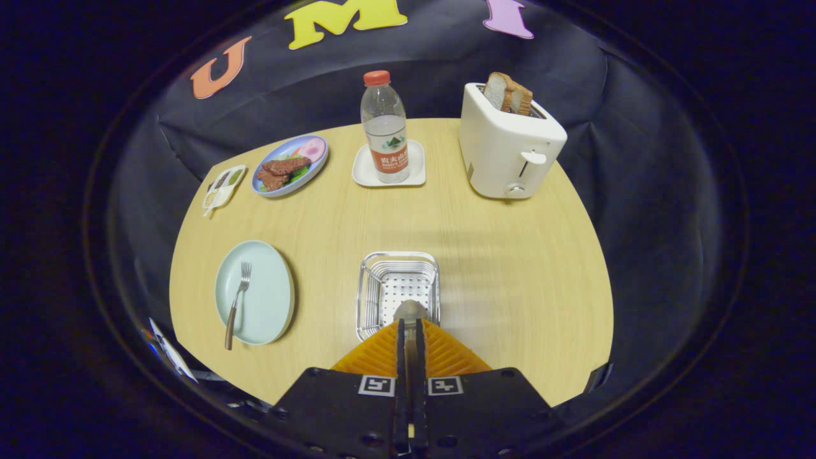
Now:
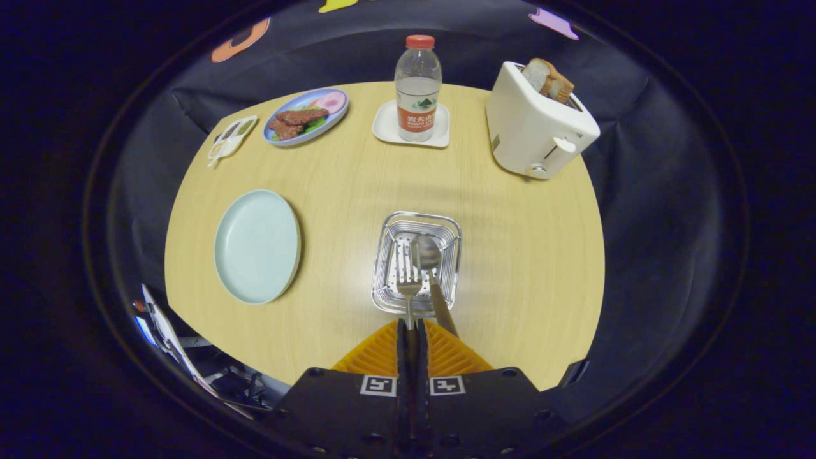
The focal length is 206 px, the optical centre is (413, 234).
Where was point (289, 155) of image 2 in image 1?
[277, 206]
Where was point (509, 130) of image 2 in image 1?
[480, 155]
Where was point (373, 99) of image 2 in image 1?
[351, 143]
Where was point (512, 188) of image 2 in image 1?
[495, 214]
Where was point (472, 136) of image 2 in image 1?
[448, 169]
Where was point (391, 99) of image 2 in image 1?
[365, 142]
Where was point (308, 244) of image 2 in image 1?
[302, 290]
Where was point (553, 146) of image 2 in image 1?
[524, 162]
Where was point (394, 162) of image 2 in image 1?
[375, 205]
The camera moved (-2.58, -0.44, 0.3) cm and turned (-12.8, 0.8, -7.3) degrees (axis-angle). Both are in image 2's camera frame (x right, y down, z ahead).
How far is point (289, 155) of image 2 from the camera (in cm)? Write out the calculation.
Same point in image 1: (277, 206)
Lens distortion: too large to triangulate
Estimated depth ≈ 32.5 cm
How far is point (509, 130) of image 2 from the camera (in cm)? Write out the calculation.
Same point in image 1: (480, 155)
Lens distortion: too large to triangulate
Estimated depth ≈ 23.4 cm
